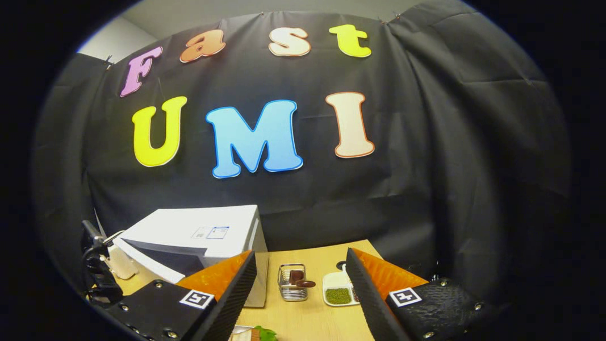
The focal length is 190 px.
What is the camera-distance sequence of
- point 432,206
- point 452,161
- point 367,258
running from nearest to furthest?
point 367,258, point 452,161, point 432,206

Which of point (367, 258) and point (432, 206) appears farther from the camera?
point (432, 206)

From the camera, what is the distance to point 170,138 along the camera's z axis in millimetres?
585

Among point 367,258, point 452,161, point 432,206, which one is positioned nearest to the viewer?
point 367,258

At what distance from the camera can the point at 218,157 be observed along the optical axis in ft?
2.125

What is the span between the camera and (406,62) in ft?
2.126

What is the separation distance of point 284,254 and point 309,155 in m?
0.446

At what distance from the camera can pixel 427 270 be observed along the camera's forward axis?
0.640m

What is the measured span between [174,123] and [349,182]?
2.522 feet

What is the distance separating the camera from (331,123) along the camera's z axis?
2.284 feet

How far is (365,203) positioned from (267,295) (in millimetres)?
543

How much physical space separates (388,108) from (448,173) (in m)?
0.412

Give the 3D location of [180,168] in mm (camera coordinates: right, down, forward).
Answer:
(-494, -14, 618)

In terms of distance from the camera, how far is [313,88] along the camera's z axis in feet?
2.223

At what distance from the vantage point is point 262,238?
1.823ft

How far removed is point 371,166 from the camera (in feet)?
2.354

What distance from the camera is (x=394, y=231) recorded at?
69.9 cm

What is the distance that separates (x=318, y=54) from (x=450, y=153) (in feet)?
2.422

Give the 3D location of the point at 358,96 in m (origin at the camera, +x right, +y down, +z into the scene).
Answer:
(0.236, -0.358, 0.697)

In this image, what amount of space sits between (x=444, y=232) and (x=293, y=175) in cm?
73.8

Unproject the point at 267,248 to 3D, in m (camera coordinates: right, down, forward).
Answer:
(-0.144, 0.363, 0.674)

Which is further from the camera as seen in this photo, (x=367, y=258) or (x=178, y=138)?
(x=178, y=138)

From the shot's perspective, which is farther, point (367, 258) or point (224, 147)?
point (224, 147)
